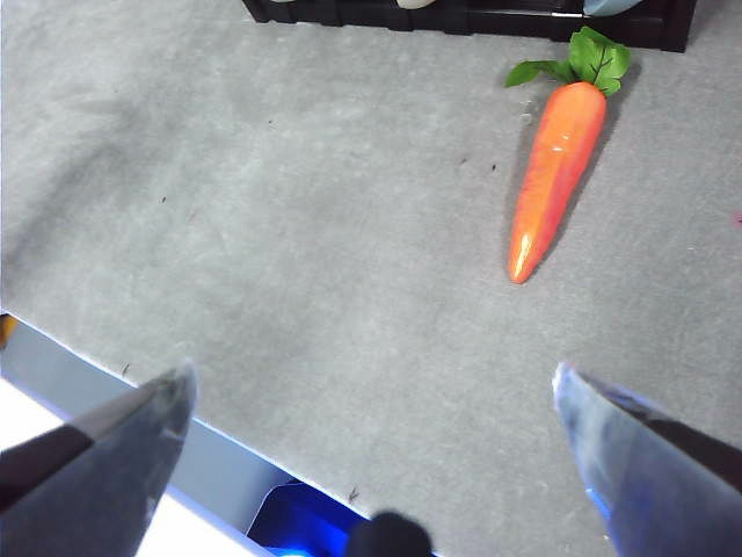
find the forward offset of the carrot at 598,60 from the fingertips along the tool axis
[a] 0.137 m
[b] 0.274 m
[b]
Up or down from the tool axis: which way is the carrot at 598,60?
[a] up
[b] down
[a]
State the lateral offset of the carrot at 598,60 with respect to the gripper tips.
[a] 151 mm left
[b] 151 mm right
[b]
